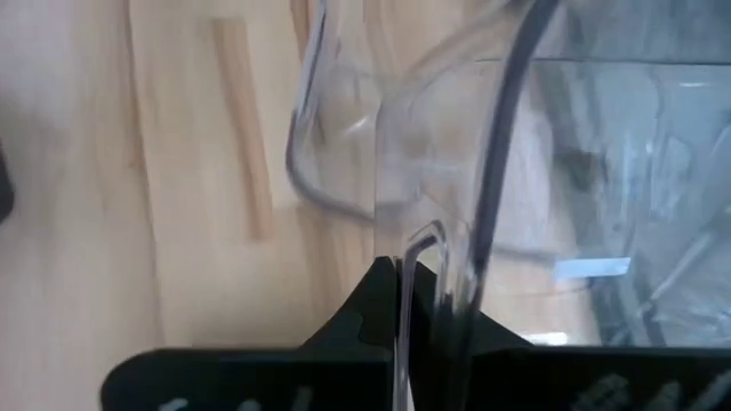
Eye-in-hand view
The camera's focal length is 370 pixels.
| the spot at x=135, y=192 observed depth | 0.291 meters |
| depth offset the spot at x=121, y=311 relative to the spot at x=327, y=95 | -0.070 meters |
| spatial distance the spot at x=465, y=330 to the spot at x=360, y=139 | 0.293 meters |
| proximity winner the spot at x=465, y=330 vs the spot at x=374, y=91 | The spot at x=465, y=330 |
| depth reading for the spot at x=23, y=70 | 0.287 meters |
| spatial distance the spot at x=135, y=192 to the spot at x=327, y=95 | 0.182 meters |
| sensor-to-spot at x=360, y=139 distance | 0.345 meters |
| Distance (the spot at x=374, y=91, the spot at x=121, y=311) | 0.281 meters |
